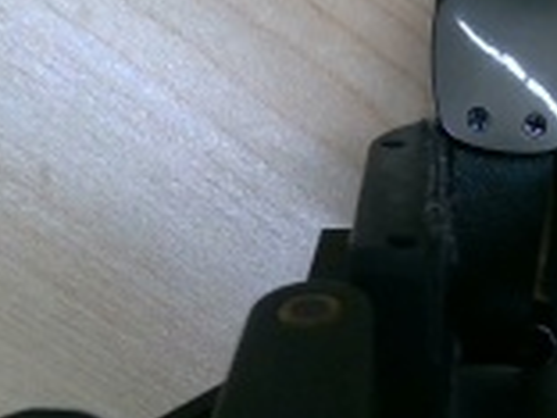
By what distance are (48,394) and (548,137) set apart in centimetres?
8.5

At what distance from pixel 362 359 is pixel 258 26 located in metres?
0.059

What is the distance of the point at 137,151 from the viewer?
0.380 ft

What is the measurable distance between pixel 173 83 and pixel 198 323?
1.38 inches

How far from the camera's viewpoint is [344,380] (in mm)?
62

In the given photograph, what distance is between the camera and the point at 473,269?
0.285 ft

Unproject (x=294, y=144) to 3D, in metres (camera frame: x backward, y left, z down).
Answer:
(-0.111, -0.003, -0.009)

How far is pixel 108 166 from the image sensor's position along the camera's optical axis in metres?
0.117

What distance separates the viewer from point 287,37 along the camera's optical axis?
0.354ft

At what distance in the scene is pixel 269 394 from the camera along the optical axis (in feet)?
0.200

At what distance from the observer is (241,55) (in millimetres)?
110

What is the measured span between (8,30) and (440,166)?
2.60 inches

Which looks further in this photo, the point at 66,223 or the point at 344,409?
the point at 66,223

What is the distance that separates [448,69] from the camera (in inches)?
3.34

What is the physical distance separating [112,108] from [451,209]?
2.11 inches

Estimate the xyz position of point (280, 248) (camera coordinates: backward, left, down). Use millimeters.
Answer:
(-115, -1, 6)

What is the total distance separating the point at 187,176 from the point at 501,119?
4.9cm

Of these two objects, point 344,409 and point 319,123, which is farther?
point 319,123

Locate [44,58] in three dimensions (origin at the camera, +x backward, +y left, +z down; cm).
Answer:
(-11.6, 3.2, -2.1)

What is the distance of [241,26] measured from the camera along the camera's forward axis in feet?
0.357

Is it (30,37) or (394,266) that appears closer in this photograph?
(394,266)
